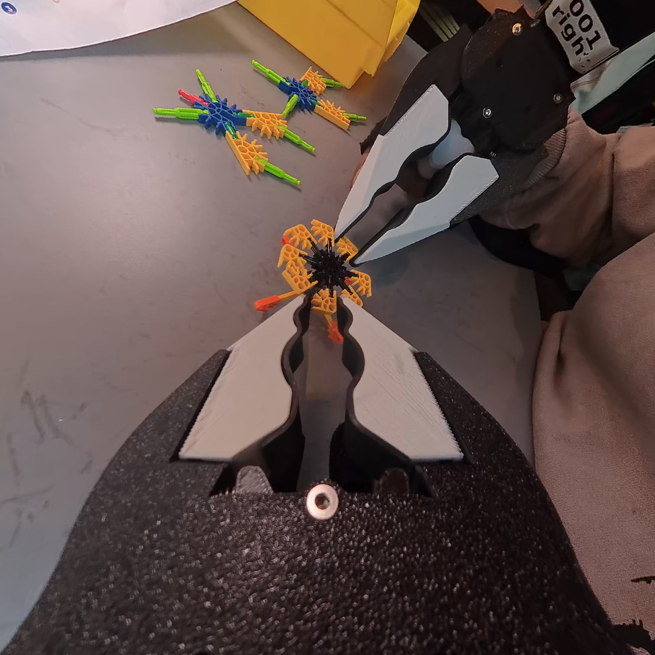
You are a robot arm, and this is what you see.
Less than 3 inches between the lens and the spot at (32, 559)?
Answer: Nope.
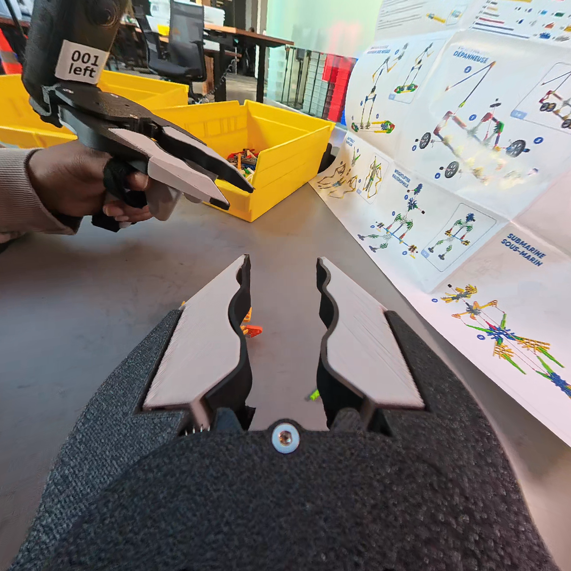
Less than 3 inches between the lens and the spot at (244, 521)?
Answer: Yep.
